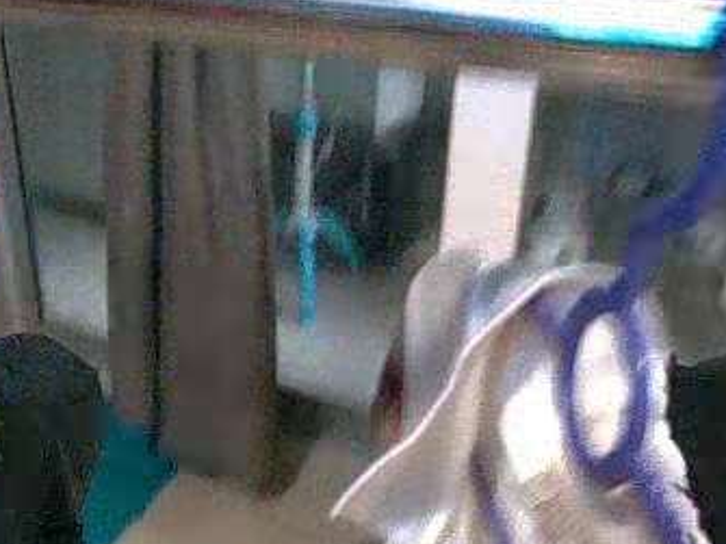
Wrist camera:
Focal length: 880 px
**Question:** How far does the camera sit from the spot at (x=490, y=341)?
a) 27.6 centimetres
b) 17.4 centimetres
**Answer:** a

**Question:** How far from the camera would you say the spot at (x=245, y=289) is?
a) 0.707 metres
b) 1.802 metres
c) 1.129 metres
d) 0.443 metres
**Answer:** c

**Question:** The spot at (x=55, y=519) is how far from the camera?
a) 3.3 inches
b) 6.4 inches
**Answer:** a

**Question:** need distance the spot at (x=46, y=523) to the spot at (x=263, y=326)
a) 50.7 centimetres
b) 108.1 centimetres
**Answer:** b

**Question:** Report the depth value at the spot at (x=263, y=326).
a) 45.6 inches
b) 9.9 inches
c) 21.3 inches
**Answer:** a

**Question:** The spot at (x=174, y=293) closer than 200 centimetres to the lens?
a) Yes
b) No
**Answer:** a

